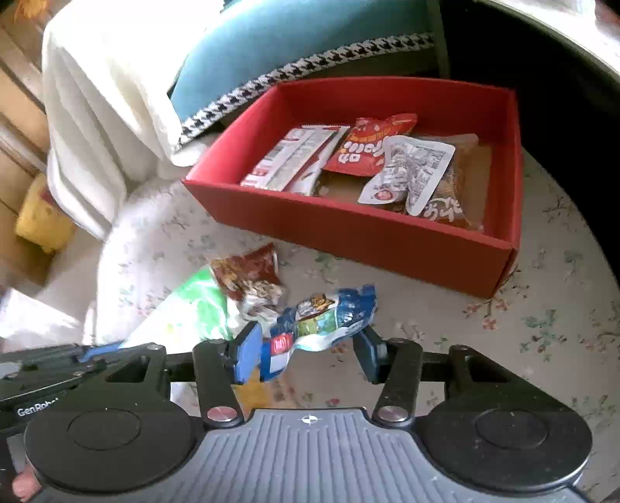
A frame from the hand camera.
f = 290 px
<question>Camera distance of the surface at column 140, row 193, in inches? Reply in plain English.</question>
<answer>Looking through the camera, the surface at column 140, row 193 is about 16.3 inches away.</answer>
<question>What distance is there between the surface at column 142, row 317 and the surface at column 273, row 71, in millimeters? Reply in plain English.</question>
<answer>A string stretched from the surface at column 142, row 317 to the surface at column 273, row 71 would measure 333 millimeters.</answer>
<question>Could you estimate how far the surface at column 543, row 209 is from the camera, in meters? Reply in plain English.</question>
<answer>The estimated depth of the surface at column 543, row 209 from the camera is 0.199 meters.</answer>
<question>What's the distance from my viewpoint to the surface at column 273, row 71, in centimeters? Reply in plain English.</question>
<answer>Along the camera's viewing axis, the surface at column 273, row 71 is 29.9 centimeters out.</answer>
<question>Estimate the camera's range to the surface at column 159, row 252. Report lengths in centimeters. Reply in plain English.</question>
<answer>Seen from the camera, the surface at column 159, row 252 lies at a depth of 32.7 centimeters.</answer>
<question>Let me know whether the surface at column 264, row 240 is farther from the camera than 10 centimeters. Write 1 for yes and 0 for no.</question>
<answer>1</answer>
